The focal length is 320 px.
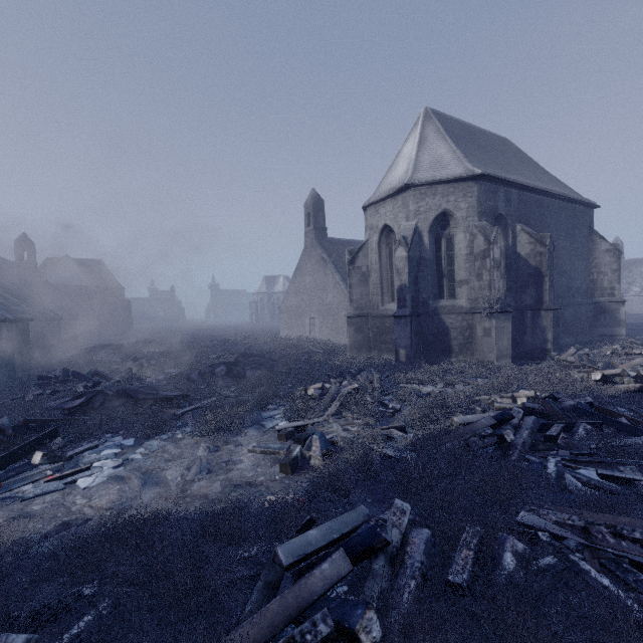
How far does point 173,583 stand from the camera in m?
2.85

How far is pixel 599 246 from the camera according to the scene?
17.3 meters

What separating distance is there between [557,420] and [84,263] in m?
61.4

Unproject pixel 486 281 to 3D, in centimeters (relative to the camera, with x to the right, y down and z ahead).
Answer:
(626, -150, 1217)

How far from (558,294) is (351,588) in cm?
1777

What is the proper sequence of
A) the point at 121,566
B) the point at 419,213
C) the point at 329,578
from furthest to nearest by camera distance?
the point at 419,213 → the point at 121,566 → the point at 329,578

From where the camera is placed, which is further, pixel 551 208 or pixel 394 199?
pixel 551 208

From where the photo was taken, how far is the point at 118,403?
27.3ft

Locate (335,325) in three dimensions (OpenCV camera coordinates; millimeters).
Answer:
(1033, 268, 24484)

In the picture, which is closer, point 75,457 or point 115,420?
point 75,457

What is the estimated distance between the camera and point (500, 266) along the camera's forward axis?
11.8 m

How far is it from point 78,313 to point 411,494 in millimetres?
37264

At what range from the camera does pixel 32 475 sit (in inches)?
211

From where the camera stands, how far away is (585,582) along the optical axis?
2.83 meters

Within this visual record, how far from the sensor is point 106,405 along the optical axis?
823 cm

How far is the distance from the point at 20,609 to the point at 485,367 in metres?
12.2

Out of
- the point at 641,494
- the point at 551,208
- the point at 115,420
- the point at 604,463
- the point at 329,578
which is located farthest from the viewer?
the point at 551,208

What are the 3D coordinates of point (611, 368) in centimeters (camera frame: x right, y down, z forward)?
(870, 140, 965)

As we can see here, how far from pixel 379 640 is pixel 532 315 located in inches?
568

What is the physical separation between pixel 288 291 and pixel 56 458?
26496mm

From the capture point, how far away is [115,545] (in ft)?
10.4

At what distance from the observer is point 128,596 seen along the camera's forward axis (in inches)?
105

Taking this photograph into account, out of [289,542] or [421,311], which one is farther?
[421,311]
